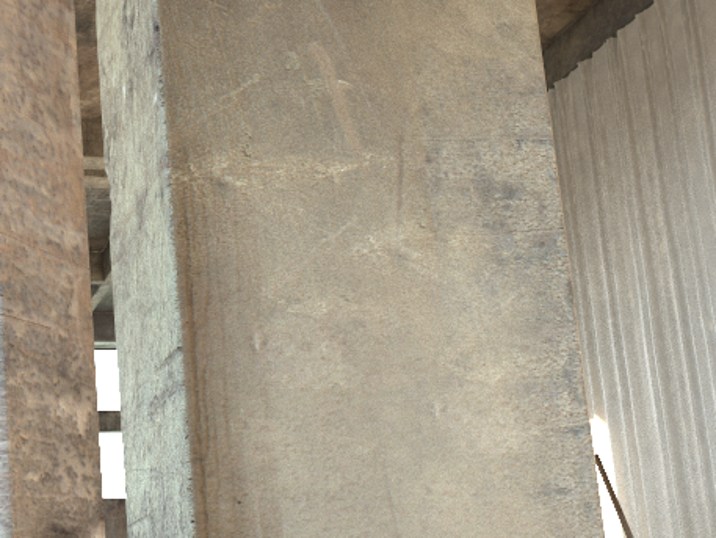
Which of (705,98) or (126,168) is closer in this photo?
(126,168)

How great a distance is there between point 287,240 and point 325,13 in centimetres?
65

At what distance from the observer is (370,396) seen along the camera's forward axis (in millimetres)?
3374

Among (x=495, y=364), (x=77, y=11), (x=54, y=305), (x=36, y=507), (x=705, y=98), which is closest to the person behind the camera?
(x=36, y=507)

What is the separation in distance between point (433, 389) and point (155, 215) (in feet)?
2.68

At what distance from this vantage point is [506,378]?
11.6ft

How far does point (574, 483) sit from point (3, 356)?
1731 mm

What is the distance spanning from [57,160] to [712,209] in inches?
510

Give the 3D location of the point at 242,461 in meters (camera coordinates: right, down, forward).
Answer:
(-0.27, 0.45, 3.19)

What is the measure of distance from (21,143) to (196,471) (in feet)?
3.23

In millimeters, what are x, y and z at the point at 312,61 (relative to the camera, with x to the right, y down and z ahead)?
(-120, -525, 3606)

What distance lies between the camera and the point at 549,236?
3723mm

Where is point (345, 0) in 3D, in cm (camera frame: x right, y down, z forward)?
(-4, -69, 370)

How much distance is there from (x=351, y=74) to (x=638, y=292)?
41.8 ft

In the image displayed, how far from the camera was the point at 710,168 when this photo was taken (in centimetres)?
1476

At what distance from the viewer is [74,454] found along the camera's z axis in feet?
7.94

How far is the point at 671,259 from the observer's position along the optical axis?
1536 centimetres

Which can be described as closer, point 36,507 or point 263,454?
point 36,507

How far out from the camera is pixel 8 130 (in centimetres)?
245

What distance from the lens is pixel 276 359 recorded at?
10.8 feet

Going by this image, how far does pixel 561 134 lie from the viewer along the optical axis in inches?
691

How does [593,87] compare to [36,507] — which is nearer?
[36,507]

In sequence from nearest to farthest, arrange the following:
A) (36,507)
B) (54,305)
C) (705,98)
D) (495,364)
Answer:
(36,507), (54,305), (495,364), (705,98)
